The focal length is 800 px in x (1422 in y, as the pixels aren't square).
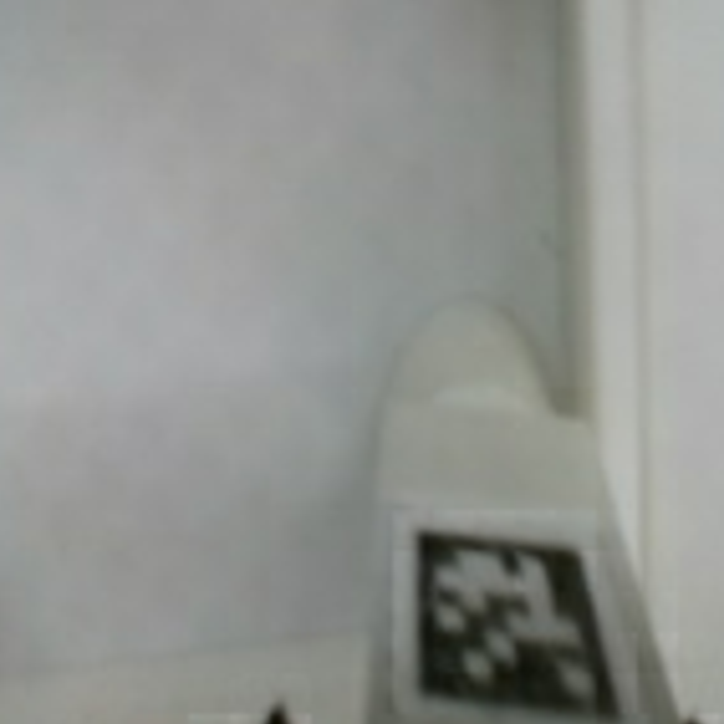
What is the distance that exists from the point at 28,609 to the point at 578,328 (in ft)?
0.347

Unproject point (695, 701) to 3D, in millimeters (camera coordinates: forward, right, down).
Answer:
(125, 53, 31)

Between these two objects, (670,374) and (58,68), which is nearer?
(670,374)

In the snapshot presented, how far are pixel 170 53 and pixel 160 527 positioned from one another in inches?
1.93

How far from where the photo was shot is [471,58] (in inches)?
5.31

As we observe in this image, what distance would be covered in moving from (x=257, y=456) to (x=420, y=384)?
0.035 meters

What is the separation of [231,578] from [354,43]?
6.1 cm

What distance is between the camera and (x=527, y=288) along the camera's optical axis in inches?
5.56

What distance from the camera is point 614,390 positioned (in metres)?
0.117

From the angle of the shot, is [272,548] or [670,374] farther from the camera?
[272,548]

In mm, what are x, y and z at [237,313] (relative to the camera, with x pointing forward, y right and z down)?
(146, -22, -5)

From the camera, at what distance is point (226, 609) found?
0.512ft

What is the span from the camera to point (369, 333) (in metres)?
0.145

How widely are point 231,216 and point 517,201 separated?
5.0cm

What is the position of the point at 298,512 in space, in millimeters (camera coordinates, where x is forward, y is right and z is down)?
(152, -12, 16)

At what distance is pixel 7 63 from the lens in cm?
14.0

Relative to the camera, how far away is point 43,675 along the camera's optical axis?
0.160m

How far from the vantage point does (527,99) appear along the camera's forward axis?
0.135 metres

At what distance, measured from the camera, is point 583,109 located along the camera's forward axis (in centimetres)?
11.3

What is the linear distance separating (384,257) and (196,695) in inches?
2.23
